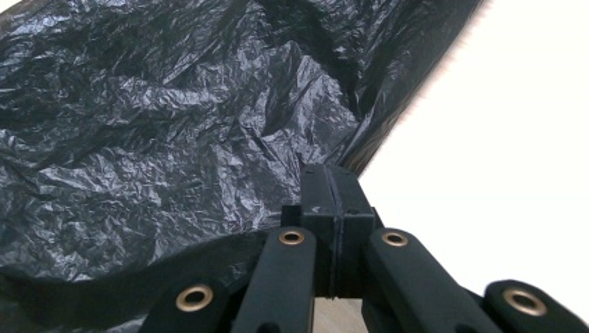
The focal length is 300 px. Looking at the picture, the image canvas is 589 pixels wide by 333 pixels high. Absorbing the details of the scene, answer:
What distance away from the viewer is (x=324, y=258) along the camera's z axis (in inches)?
3.20

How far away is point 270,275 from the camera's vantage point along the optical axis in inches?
2.43

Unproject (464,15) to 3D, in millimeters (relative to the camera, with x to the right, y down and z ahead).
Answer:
(96, -85, 167)

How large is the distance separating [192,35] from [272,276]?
16.5 cm

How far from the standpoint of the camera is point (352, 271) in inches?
3.21

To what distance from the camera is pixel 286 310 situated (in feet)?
0.172

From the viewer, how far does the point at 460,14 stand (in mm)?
167

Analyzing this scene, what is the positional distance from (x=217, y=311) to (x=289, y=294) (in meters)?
0.014

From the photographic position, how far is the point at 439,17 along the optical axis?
0.552ft

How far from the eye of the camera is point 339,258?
0.267 ft

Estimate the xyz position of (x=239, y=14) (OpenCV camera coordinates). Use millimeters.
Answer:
(-32, -93, 181)

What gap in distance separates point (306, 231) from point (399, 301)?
0.028m

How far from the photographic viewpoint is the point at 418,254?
6.6 centimetres

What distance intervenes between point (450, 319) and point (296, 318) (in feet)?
0.083

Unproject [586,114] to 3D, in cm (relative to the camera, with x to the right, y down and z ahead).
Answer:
(13.6, -2.5, 13.9)

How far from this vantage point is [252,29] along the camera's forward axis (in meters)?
0.179

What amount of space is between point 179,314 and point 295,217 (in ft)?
0.146
